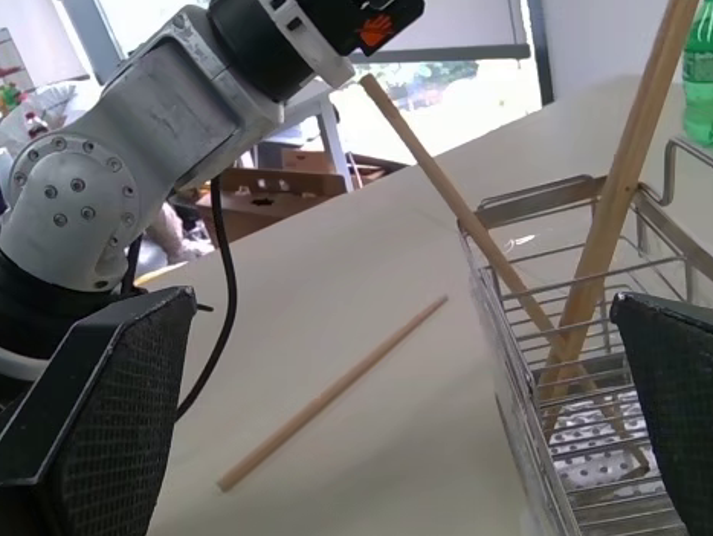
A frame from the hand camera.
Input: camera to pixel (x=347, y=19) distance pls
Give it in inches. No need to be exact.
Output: 9 inches
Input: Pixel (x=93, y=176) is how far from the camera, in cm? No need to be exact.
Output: 23 centimeters
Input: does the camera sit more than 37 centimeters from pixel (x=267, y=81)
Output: Nope
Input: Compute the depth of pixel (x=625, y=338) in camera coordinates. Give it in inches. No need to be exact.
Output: 4 inches
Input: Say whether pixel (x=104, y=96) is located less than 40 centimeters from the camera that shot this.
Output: Yep
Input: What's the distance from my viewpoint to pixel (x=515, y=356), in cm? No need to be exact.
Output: 22 centimeters
